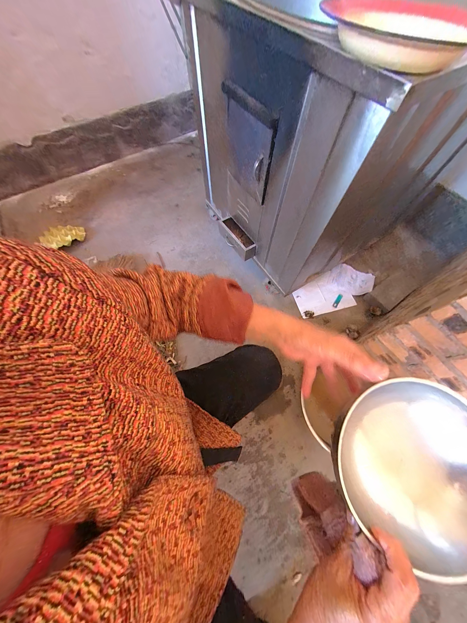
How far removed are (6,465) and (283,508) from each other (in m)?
0.810

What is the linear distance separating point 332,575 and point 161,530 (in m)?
0.172

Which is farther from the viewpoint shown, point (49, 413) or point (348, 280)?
point (348, 280)

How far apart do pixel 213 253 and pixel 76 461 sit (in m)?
1.003

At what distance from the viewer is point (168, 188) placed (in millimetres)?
1175

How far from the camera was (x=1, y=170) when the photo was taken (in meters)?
1.036

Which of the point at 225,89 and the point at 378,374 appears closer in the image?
the point at 378,374

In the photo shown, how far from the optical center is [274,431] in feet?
2.372

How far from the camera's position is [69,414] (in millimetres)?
140

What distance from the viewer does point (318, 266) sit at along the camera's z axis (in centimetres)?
78.4

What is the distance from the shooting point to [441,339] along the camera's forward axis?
1.629ft

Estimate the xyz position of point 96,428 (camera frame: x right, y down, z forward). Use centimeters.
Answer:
(-10.0, 8.5, 14.6)

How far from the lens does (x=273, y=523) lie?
0.615 m

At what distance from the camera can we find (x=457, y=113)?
437mm

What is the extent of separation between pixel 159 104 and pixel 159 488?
1734 millimetres

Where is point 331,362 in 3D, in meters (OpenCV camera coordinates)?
(0.143, 0.075, 0.295)

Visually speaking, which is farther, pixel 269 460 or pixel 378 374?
pixel 269 460

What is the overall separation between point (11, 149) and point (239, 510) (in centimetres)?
171.7

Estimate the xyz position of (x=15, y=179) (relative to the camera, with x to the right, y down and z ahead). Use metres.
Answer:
(-1.180, -0.715, 1.086)

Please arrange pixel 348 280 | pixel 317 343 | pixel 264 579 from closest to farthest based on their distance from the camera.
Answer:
pixel 317 343
pixel 264 579
pixel 348 280

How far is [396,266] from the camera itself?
3.594 feet

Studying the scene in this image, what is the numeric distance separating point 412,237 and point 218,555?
148.5 cm

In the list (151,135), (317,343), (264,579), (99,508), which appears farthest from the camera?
(151,135)
